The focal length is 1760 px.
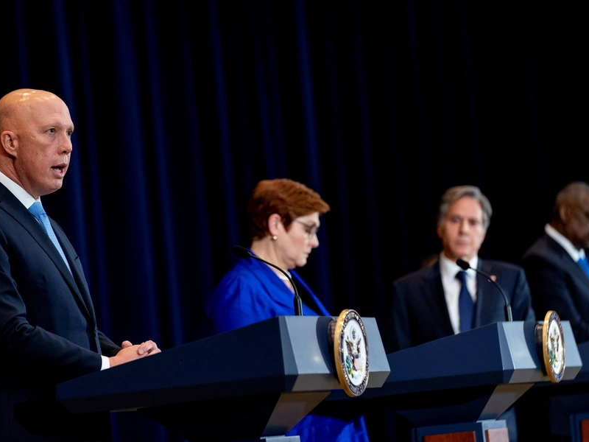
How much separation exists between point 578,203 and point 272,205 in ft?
10.6

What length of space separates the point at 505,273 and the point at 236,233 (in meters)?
1.40

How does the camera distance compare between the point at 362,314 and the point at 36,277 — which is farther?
the point at 362,314

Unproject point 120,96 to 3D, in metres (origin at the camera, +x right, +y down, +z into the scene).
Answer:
(-0.75, -0.54, 7.60)

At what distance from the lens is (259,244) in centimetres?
636

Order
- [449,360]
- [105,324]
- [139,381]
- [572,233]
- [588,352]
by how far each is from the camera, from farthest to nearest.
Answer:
[572,233], [105,324], [588,352], [449,360], [139,381]

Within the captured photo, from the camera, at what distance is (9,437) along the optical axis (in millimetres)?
3796

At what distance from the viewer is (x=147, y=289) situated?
24.6 ft

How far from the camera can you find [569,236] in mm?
9010

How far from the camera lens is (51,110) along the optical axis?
4.38 meters

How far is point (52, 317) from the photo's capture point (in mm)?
4054

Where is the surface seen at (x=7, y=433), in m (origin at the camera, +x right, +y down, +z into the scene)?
(-0.62, 0.46, 3.80)

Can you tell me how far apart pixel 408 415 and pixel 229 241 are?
3.21 m

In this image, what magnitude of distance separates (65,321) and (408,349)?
4.14 ft

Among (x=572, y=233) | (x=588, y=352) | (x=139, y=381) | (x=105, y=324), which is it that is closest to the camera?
(x=139, y=381)

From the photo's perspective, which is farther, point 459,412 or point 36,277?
point 459,412

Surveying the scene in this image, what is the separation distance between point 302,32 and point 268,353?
6.13m

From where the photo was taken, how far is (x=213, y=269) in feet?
27.2

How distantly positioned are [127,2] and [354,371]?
442cm

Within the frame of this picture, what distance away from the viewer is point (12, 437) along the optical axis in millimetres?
3800

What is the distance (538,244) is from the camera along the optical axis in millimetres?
8822

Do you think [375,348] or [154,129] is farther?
[154,129]

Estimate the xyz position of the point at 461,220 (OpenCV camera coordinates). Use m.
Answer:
(0.76, 0.00, 8.01)
